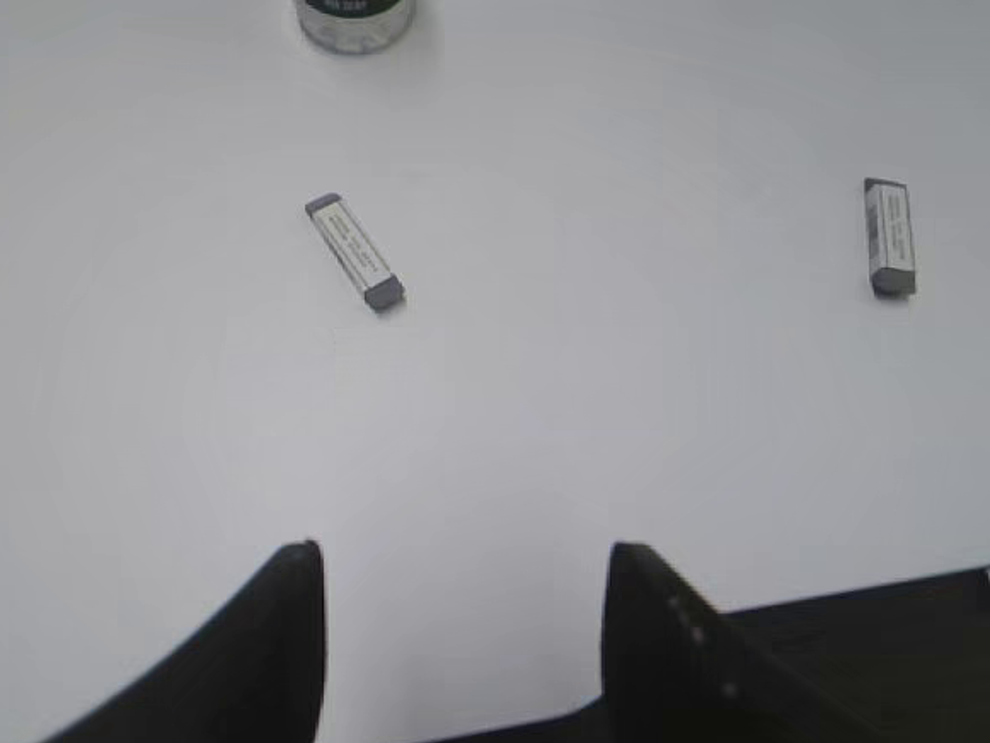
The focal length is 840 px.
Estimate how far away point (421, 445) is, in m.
0.336
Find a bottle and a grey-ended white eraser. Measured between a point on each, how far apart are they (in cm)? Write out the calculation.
Bottle: at (348, 26), depth ~ 39.7 cm
Grey-ended white eraser: at (351, 246), depth ~ 36.4 cm
Offset across the image ~ 10.9 cm
Depth offset = 39.7 - 36.4 = 3.3 cm
Distance = sqrt(offset across the image**2 + depth offset**2) = sqrt(10.9**2 + 3.3**2) = 11.4 cm
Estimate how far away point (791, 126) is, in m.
0.410
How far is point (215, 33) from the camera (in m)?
0.417
